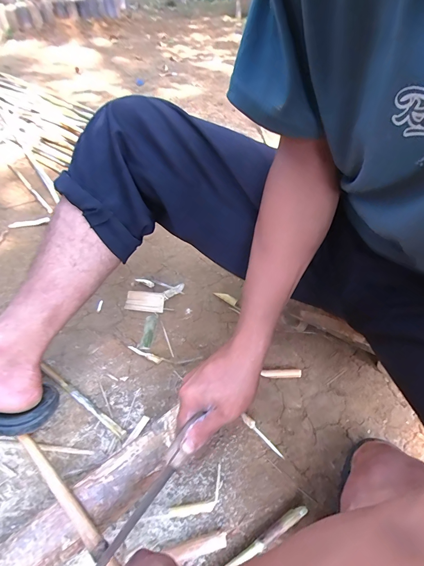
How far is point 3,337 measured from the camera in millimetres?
433

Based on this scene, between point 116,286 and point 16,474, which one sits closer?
point 16,474

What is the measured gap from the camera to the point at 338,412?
50.8 cm

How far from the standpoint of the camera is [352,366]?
57.1 centimetres

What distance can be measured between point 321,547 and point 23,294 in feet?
1.47

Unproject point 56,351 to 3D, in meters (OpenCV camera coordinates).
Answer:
(-0.294, 0.130, 0.597)

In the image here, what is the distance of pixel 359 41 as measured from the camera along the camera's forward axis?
0.21m

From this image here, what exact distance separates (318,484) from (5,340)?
48.0cm

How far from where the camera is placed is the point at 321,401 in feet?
1.71

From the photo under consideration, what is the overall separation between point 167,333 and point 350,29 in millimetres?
537

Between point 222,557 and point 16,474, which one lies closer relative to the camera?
point 222,557

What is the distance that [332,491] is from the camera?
1.437 ft

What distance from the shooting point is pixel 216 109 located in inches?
60.55

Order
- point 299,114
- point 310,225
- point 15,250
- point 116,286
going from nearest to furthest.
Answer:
point 299,114 → point 310,225 → point 116,286 → point 15,250

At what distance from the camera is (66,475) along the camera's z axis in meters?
0.46

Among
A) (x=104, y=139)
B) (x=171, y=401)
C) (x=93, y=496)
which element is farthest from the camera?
(x=171, y=401)

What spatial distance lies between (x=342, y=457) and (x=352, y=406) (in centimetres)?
8.9

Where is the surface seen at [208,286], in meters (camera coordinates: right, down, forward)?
(-0.007, 0.009, 0.711)

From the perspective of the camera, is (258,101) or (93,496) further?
(93,496)

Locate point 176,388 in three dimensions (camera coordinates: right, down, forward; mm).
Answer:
(-63, 184, 551)

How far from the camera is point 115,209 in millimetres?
454

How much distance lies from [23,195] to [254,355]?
1024 millimetres

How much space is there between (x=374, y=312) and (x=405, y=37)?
261 mm
